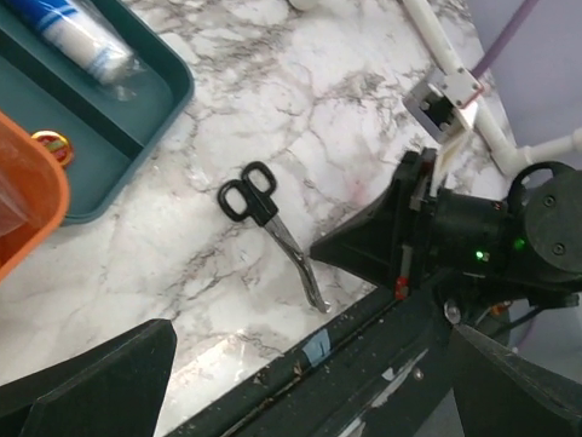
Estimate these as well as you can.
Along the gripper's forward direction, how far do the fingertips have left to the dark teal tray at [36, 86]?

Roughly 0.208 m ahead of the tips.

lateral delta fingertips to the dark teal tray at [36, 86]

Looks like 0.181 m to the left.

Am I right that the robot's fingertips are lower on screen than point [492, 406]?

No.

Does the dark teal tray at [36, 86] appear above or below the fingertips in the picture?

The dark teal tray at [36, 86] appears above the fingertips in the picture.

